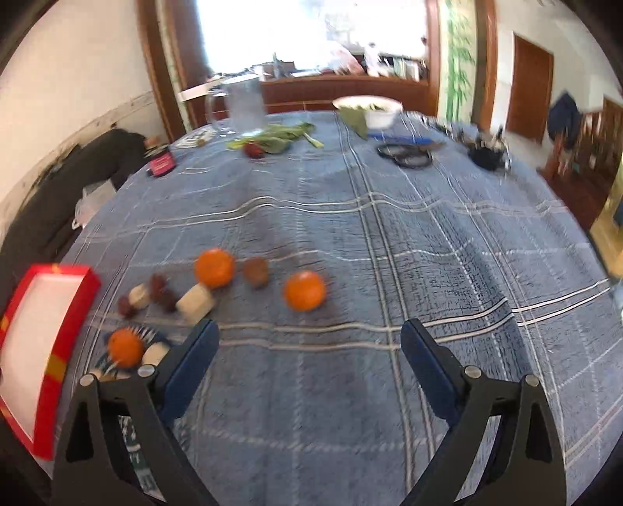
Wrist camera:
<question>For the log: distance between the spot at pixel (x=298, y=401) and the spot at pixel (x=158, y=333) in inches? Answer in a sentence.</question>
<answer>In the real scene, the spot at pixel (x=298, y=401) and the spot at pixel (x=158, y=333) are separated by 5.3 inches, point to point.</answer>
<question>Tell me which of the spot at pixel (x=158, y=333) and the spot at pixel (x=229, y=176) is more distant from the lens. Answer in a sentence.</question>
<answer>Looking at the spot at pixel (x=158, y=333) and the spot at pixel (x=229, y=176), the one further back is the spot at pixel (x=229, y=176).</answer>
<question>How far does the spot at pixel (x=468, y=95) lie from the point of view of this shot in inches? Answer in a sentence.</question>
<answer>From the viewpoint of this photo, the spot at pixel (x=468, y=95) is 27.8 inches away.</answer>
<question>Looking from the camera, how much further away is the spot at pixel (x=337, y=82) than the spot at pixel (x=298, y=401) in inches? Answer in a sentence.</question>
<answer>The spot at pixel (x=337, y=82) is farther from the camera than the spot at pixel (x=298, y=401) by 24.0 inches.</answer>
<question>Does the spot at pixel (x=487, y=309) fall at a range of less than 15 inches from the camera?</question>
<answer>yes</answer>
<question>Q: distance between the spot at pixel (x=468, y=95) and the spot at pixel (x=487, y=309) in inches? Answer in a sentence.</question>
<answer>Between the spot at pixel (x=468, y=95) and the spot at pixel (x=487, y=309), the distance is 43.6 inches.</answer>
